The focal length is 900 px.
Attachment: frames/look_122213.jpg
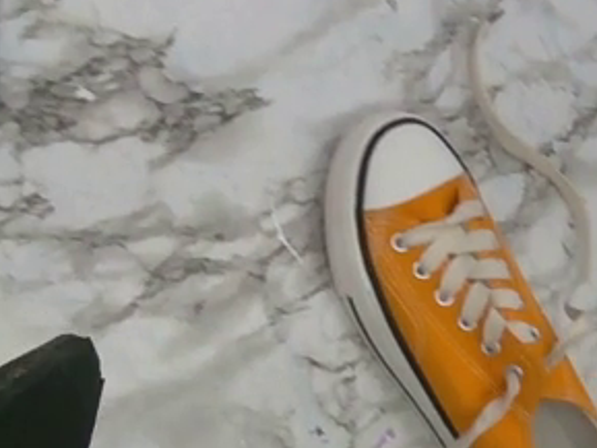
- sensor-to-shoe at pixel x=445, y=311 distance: 43.5 centimetres
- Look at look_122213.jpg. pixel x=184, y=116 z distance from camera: 44.9 centimetres
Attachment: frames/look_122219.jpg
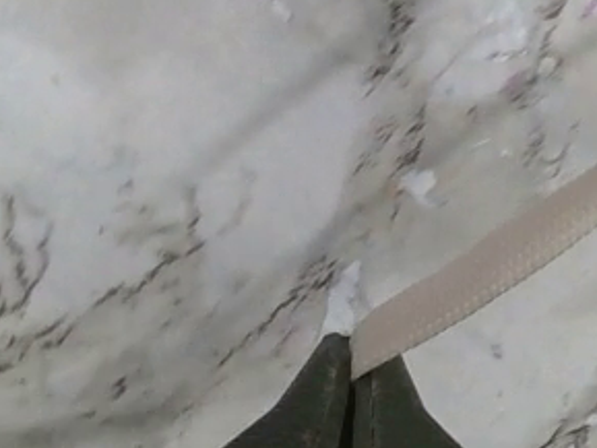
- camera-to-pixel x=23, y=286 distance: 17.3 centimetres
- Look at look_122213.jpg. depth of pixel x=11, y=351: 39.5 centimetres
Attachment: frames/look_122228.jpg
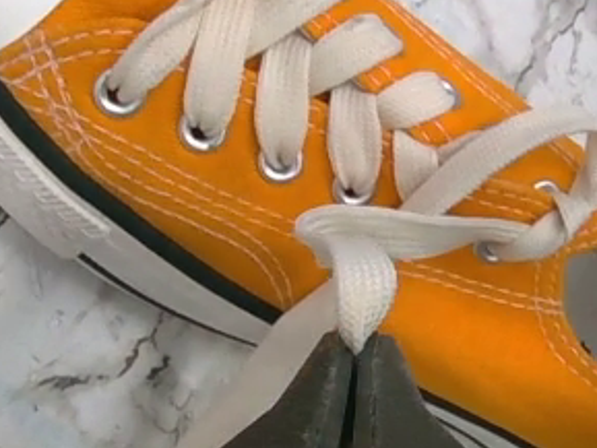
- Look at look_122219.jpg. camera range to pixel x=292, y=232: 17.9 centimetres
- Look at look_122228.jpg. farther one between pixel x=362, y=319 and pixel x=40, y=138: Pixel x=40, y=138
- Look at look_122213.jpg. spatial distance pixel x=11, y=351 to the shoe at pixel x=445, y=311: 19.8 centimetres
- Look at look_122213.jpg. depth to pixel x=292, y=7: 48.8 centimetres
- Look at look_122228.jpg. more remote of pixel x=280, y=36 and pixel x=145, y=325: Pixel x=145, y=325
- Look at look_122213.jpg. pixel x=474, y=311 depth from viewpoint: 43.3 centimetres
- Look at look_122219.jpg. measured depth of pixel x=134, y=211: 17.2 centimetres
